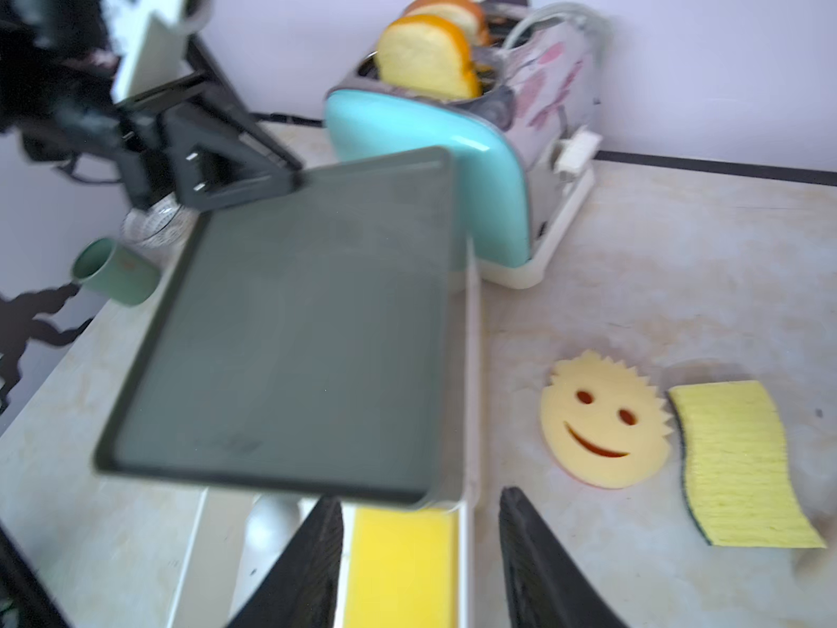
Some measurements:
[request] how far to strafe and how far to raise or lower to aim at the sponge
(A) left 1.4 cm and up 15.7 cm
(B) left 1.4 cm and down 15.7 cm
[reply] (B) left 1.4 cm and down 15.7 cm
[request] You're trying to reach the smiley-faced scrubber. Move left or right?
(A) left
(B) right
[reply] (B) right
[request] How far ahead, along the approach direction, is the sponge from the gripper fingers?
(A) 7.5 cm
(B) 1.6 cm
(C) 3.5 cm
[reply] (A) 7.5 cm
